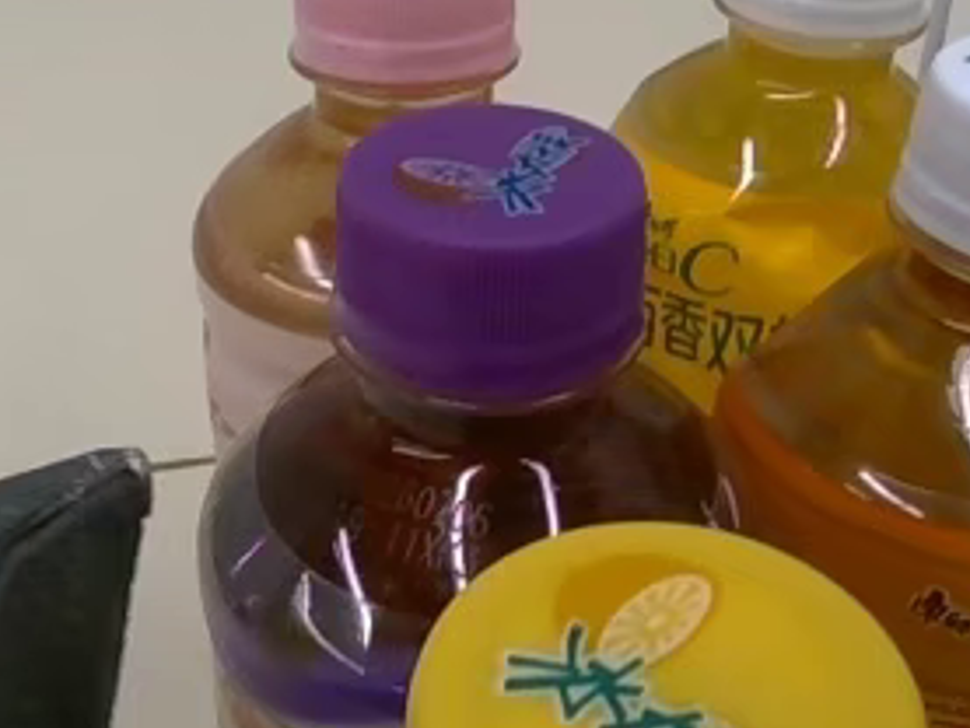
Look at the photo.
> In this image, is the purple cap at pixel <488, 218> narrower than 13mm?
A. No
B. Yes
A
